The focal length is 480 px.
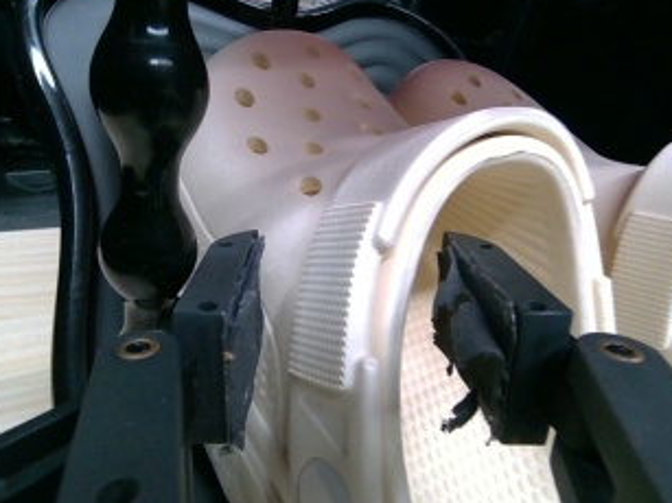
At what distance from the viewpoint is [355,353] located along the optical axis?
0.083m

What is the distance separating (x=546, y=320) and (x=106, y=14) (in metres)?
0.257

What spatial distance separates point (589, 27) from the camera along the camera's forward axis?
117.0 cm

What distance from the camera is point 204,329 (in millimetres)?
70

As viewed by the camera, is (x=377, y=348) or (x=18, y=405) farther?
(x=18, y=405)

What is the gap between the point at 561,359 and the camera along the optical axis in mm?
73

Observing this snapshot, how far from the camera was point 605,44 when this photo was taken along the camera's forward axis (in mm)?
1150

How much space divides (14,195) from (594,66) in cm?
174.3

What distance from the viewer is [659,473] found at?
5.0 centimetres

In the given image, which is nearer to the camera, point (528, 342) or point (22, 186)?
point (528, 342)

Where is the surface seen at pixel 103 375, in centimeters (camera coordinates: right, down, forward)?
(-3.1, 1.7, 6.3)

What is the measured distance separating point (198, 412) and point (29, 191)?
1809mm

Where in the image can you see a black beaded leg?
(145,125)

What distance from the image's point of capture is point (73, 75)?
8.22 inches

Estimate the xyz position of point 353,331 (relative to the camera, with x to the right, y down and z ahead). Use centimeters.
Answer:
(0.3, 1.4, 8.3)

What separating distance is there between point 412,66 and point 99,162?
0.223 m

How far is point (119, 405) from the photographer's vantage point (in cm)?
5.8

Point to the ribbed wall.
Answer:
[340, 302]

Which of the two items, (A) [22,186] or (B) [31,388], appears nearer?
(B) [31,388]
